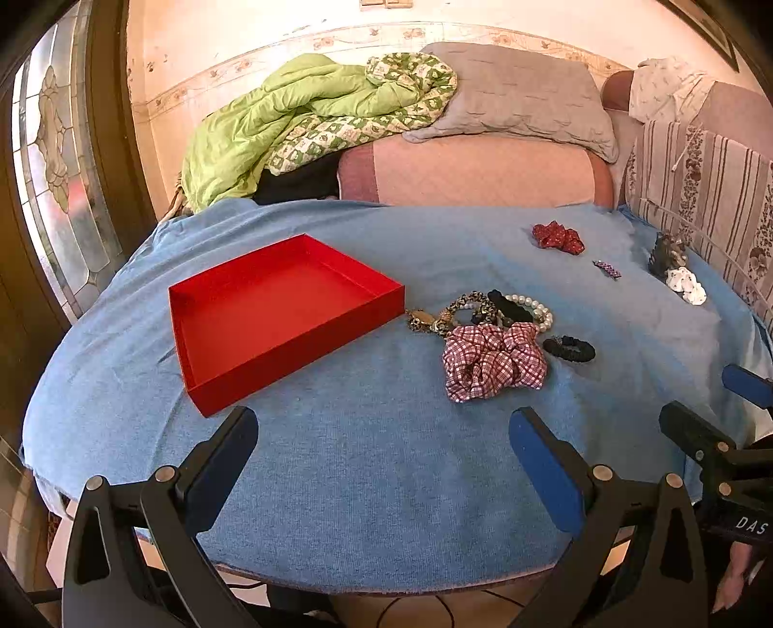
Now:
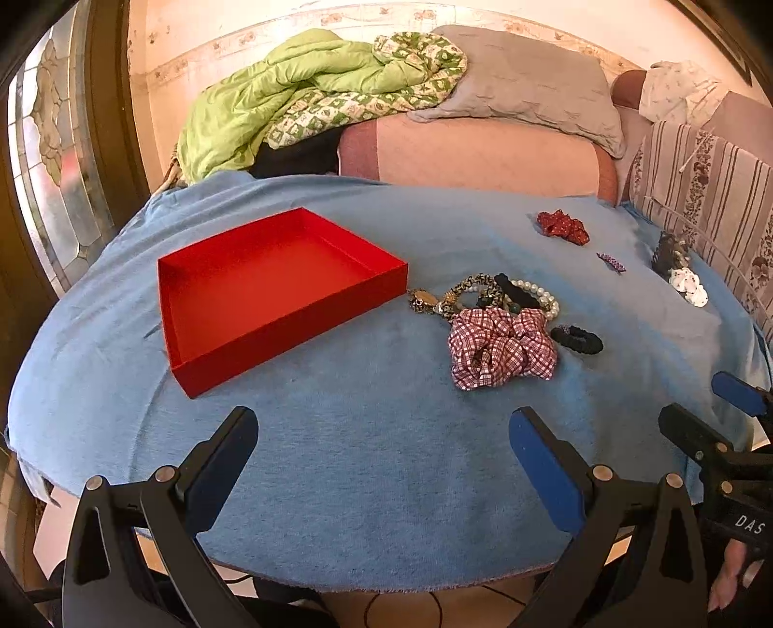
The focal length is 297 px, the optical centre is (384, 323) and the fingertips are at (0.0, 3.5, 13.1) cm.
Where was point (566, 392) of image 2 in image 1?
[557, 400]
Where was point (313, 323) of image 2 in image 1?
[317, 346]
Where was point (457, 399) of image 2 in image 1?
[450, 412]
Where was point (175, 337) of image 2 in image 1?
[188, 361]
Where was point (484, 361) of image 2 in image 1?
[475, 375]
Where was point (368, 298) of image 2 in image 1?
[369, 320]
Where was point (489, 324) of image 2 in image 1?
[480, 340]
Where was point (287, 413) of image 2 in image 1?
[292, 429]
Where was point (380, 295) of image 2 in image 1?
[380, 316]
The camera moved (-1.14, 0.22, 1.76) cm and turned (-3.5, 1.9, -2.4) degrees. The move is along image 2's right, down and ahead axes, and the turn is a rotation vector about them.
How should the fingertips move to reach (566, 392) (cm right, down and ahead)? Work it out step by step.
Same point in image 1: (557, 400)
Lens distortion: too large to triangulate
Depth ~ 20.3 cm
Right of the camera ~ 14.8 cm
Down from the camera ~ 5.6 cm
From the fingertips = (right, down, depth) - fingertips = (14.8, 5.6, 20.3) - (0.0, 3.5, 13.1) = (14.8, 2.1, 7.2) cm
Is that point where the fingertips would close? no
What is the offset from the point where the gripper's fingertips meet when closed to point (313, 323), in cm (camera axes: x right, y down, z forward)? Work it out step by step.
Same point in image 1: (317, 346)
Lens distortion: small
Without the rotation = (317, 346) rotated by (3.5, -1.9, 2.4) degrees = (306, 325)
Parallax in x = 306 - 313 = -7 px, too small to triangulate
Depth ~ 25.0 cm
Right of the camera = (x - centre x) * depth / focal length = (313 - 384) * 25.0 / 297 = -6.0 cm
Down from the camera = (y - centre y) * depth / focal length = (323 - 323) * 25.0 / 297 = 0.0 cm
From the fingertips = (right, down, depth) - fingertips = (-6.0, 0.0, 25.0) - (0.0, 3.5, 13.1) = (-6.0, -3.5, 11.9) cm
Is that point where the fingertips would close? no
